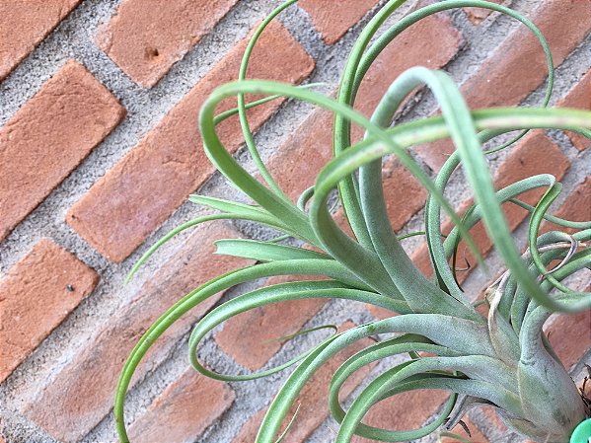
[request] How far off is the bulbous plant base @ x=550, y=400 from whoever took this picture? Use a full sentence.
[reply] The image puts the bulbous plant base @ x=550, y=400 at a depth of 0.474 metres.
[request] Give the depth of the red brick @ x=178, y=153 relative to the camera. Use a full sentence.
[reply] Looking through the camera, the red brick @ x=178, y=153 is about 0.630 metres away.
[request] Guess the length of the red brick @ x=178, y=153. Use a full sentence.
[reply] In the real world, the longest dimension of the red brick @ x=178, y=153 is about 0.208 metres.
